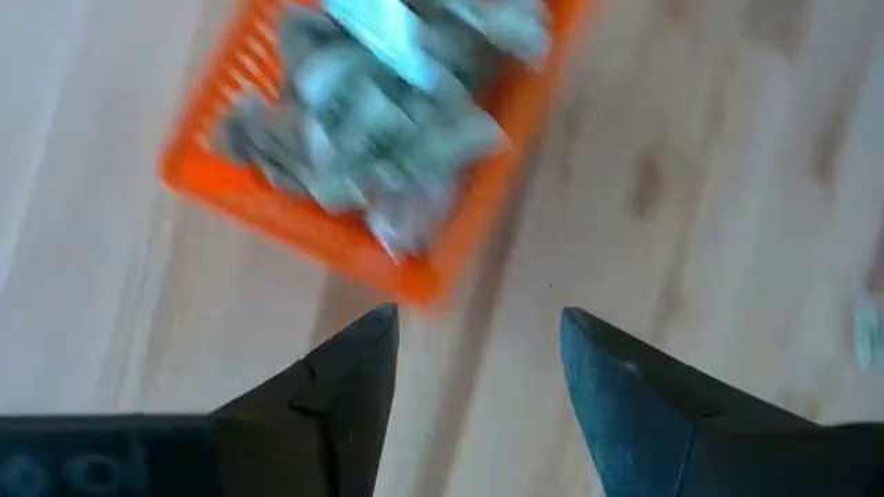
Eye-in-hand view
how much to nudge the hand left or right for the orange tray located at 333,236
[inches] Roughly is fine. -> 2 to the left
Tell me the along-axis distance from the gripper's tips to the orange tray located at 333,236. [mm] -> 64
